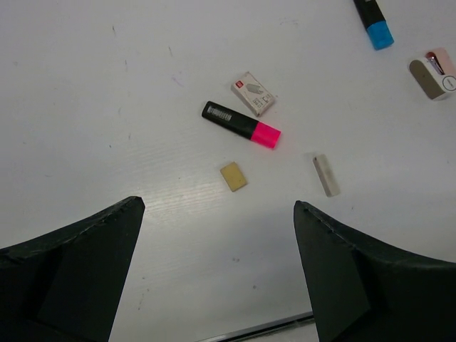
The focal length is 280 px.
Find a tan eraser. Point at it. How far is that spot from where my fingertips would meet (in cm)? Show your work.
Where the fingertips would meet: at (216, 205), depth ≈ 14.9 cm
Tan eraser: at (231, 174), depth ≈ 35.5 cm
Forward = object depth - fingertip depth = 35.5 - 14.9 = 20.6 cm
Right of the fingertips ≈ 1.1 cm
Down from the fingertips ≈ -1.6 cm
Total distance = √(forward² + right² + down²) = √(20.6² + 1.1² + (-1.6)²) = 20.7 cm
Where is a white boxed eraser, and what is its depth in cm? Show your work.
Position in the image: (247, 88)
Opposite edges: (239, 79), (267, 108)
Size in the image = √((267 - 239)² + (108 - 79)²) = 40 px
Actual size ≈ 5.4 cm
Depth = focal length · actual size / size in the image = 280 · 5.4 / 40 = 37.8 cm
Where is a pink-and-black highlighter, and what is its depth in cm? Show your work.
Position in the image: (260, 133)
Opposite edges: (205, 108), (277, 141)
Size in the image = √((277 - 205)² + (141 - 108)²) = 79 px
Actual size ≈ 10.3 cm
Depth = focal length · actual size / size in the image = 280 · 10.3 / 79 = 36.5 cm
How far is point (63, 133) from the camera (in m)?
0.370
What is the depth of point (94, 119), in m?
0.373
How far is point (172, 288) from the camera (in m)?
0.346
